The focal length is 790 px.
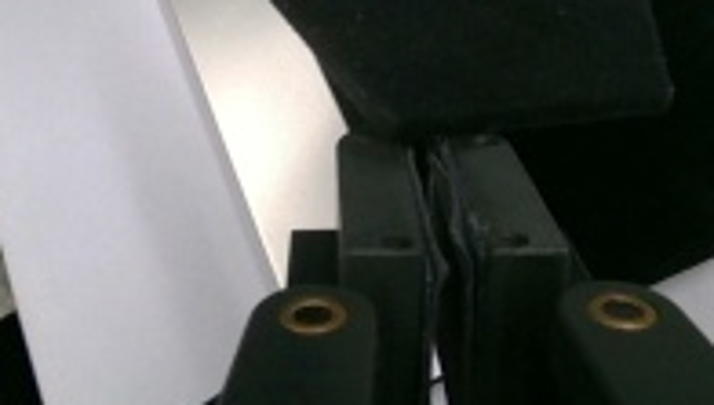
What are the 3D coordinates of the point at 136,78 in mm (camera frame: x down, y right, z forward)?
(-32, -56, 201)

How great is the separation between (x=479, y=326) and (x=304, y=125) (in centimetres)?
12.1

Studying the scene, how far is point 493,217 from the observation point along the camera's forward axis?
3.18 inches

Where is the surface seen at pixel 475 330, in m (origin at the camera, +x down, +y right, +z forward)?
(0.012, 0.012, 0.079)

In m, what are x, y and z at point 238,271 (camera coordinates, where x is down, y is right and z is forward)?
(0.016, -0.027, 0.184)

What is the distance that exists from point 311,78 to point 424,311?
0.418 feet

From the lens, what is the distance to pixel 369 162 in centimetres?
9.3

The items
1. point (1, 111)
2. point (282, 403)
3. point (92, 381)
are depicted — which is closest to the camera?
point (282, 403)

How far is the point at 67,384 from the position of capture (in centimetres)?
17.8

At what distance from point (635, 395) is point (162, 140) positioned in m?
0.154

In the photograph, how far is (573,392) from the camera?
6.8 centimetres

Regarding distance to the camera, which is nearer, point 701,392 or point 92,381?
point 701,392

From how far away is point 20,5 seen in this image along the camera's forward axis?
20.9 centimetres

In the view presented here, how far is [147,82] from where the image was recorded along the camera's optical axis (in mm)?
200

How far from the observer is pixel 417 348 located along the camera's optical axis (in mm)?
79

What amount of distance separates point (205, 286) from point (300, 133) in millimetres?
42

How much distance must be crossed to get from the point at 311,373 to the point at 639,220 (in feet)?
0.442

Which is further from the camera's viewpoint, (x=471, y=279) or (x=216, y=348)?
(x=216, y=348)

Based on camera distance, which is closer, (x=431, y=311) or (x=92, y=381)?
(x=431, y=311)

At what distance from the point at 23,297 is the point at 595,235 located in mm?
132

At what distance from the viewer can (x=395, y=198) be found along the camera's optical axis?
0.086 m

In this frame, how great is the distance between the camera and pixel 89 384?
178 mm

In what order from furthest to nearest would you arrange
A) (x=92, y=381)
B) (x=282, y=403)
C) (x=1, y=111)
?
1. (x=1, y=111)
2. (x=92, y=381)
3. (x=282, y=403)
